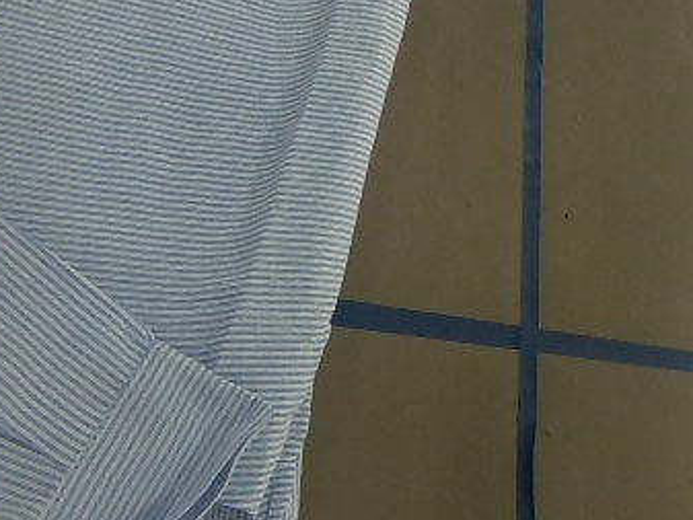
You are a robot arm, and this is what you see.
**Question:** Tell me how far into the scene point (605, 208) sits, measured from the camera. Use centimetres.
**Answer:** Maybe 43.7 cm.

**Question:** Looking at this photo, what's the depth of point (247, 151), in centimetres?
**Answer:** Close to 33.4 cm.

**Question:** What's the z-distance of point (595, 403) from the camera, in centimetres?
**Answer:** I'd say 41.6 cm.

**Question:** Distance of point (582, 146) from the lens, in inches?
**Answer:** Approximately 17.1 in.

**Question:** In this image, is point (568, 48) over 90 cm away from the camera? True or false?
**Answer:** False.

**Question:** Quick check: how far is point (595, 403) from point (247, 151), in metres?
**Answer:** The distance is about 0.193 m.

